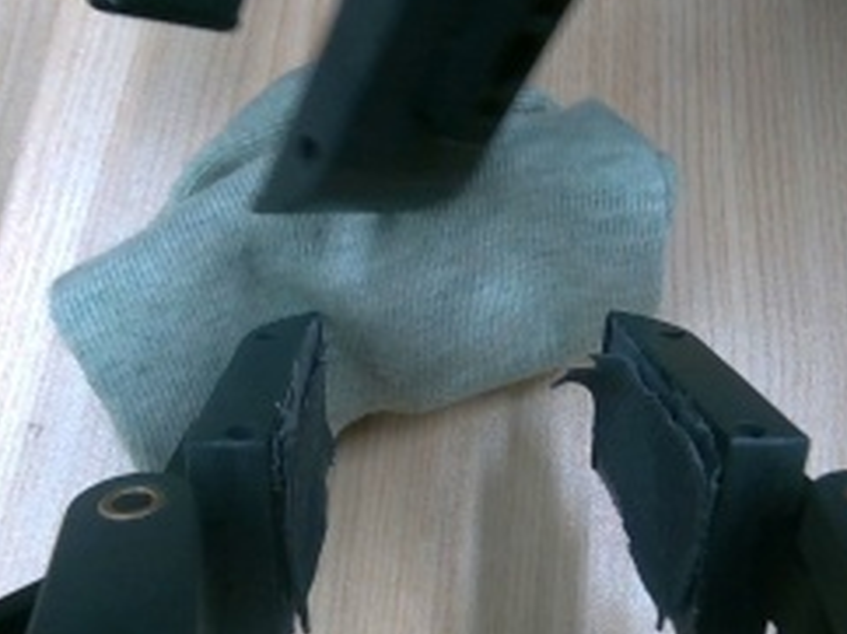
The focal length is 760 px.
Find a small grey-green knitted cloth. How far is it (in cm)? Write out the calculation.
Pixel: (463, 288)
Edge pixels: (55, 307), (675, 175)
Apparent size = √((675 - 55)² + (307 - 175)²) = 634 px
Real size ≈ 8.3 cm
Depth = focal length · real size / apparent size = 760 · 8.3 / 634 = 9.9 cm
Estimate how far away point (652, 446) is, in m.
0.082
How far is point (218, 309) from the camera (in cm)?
9.3
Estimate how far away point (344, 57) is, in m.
0.075
